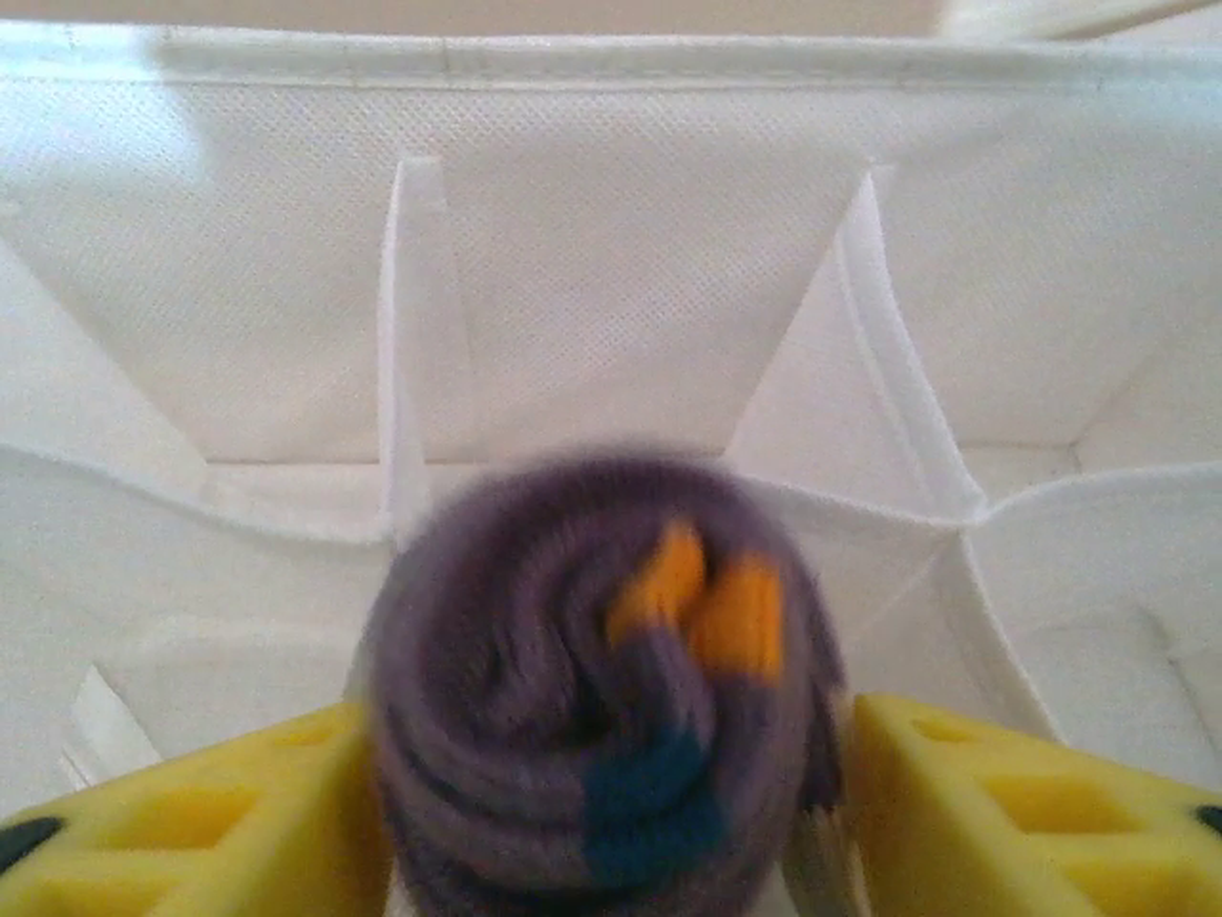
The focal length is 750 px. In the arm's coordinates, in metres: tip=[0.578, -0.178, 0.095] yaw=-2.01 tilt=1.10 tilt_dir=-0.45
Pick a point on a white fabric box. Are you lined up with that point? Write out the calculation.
White fabric box: at (837, 239)
Going straight down, the gripper lands at: (624, 737)
Error right in the picture ≈ 0.041 m
Error up in the picture ≈ 0.091 m
Picture right, in the arm's axes = (cos(yaw), sin(yaw)) = (cos(-2.01), sin(-2.01)) = (-0.425, -0.905)
Picture up, in the arm's axes = (-sin(yaw), cos(yaw)) = (0.905, -0.425)
Move = error right × picture right + error up × picture up = 0.041 × (-0.425, -0.905) + 0.091 × (0.905, -0.425) = (0.065, -0.076) m
Goal = tip + move = (0.578, -0.178) + (0.065, -0.076) = (0.643, -0.254) m
Distance to move = √(0.065² + (-0.076)²) = 0.100 m
Lined up (within 0.02 m)? 0.100 ≥ 0.02, so no
